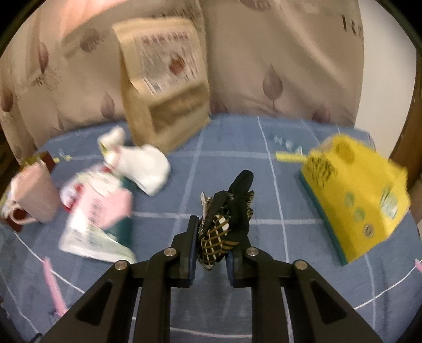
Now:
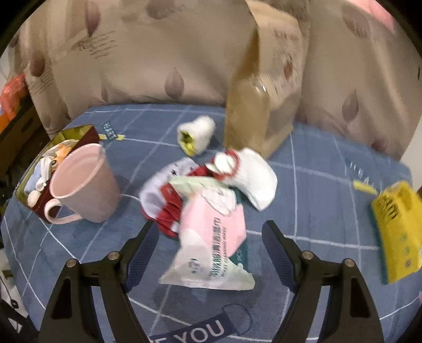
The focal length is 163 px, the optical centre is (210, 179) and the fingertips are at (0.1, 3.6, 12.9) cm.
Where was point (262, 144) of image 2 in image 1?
[156, 139]
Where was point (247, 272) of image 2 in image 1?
[120, 244]
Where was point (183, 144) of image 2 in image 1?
[104, 153]
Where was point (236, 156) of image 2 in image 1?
[119, 150]
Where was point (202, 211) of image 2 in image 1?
[87, 194]
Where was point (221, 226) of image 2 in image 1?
[101, 205]
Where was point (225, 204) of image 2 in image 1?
[108, 189]
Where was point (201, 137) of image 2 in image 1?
[112, 144]
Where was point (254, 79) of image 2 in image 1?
[133, 85]
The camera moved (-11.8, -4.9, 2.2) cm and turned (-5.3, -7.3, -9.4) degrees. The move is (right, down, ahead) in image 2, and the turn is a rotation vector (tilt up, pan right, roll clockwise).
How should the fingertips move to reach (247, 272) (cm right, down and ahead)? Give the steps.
Same point in image 1: (120, 244)
Lens distortion: too large to triangulate
Estimated depth ≈ 13.5 cm
Right of the camera ≈ 3.5 cm
Down from the camera ≈ 8.9 cm
From the fingertips = (right, down, depth) − fingertips = (3.5, 8.9, 13.5) − (0.1, 3.6, 12.9) = (3.4, 5.3, 0.6) cm
Would closing now pinch that exact spot? no
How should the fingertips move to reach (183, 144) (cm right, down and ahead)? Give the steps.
Same point in image 1: (104, 153)
Lens distortion: too large to triangulate
Estimated depth ≈ 27.4 cm
Right of the camera ≈ -4.6 cm
Down from the camera ≈ -6.1 cm
From the fingertips = (right, down, depth) − fingertips = (-4.6, -6.1, 27.4) − (0.1, 3.6, 12.9) = (-4.7, -9.7, 14.5) cm
Would closing now pinch that exact spot? no
